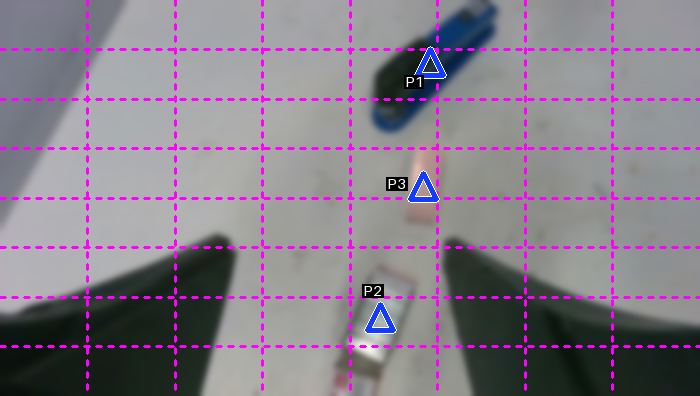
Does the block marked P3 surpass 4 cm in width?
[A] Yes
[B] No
[B] No
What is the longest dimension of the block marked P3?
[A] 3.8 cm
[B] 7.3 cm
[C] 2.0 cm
[B] 7.3 cm
